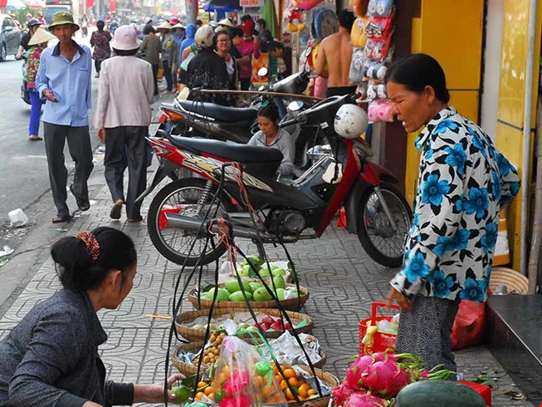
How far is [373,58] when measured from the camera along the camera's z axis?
29.8 ft

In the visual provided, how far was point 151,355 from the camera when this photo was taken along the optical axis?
18.2 feet

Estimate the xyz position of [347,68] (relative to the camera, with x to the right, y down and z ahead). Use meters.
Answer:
(0.86, -1.52, 10.33)

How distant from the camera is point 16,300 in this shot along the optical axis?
6707 mm

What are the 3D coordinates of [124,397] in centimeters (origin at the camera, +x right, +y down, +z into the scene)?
(-56, 75, 354)

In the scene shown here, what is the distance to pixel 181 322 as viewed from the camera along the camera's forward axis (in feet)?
18.7

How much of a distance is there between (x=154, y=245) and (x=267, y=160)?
116 centimetres

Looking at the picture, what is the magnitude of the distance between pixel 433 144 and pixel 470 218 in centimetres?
33

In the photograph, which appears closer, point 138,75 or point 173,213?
point 173,213

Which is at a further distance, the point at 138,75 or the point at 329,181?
the point at 138,75

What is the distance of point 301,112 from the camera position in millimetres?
7641

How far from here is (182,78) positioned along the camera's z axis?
38.3 ft

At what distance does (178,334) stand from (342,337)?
3.50 feet

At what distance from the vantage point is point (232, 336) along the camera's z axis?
3895mm

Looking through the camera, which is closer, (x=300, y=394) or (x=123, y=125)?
(x=300, y=394)

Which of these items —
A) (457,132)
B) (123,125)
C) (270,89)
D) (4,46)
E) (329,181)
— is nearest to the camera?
(457,132)

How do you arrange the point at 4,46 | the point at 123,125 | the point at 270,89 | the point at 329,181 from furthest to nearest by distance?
1. the point at 4,46
2. the point at 270,89
3. the point at 123,125
4. the point at 329,181

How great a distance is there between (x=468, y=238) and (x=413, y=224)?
226 mm

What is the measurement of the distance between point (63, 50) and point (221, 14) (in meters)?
21.7

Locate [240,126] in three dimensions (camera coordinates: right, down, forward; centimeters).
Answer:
(-32, -79, 943)

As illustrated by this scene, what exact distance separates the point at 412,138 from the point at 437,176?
222 inches

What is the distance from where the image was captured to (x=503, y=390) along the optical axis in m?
4.95

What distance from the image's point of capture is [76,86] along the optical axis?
9.03 metres
